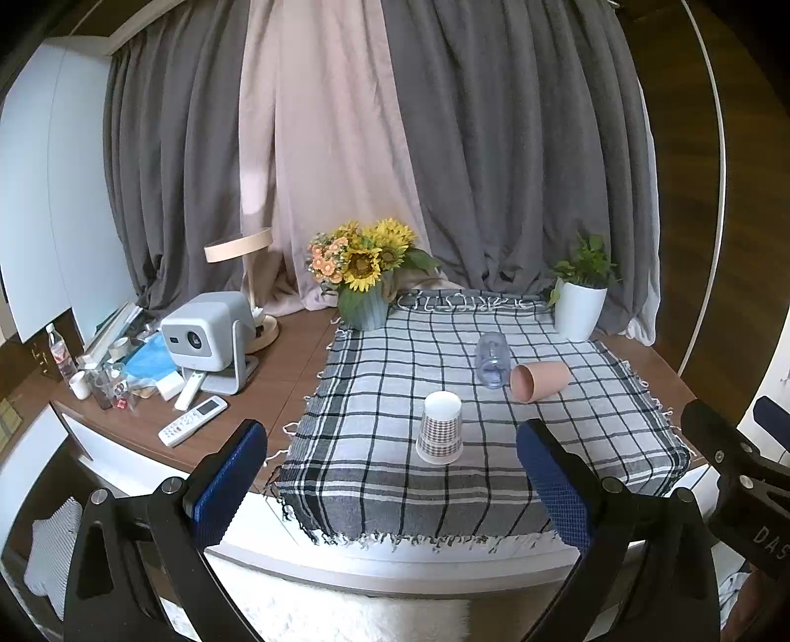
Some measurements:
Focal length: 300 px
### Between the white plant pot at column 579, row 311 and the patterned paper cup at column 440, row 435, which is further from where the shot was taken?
The white plant pot.

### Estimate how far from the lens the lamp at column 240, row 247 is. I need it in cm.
59.6 cm.

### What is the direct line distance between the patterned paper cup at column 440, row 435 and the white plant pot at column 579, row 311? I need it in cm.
51.1 cm.

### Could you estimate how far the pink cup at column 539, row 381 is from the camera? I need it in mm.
480 mm.

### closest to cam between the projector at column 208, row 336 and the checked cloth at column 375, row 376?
The projector.

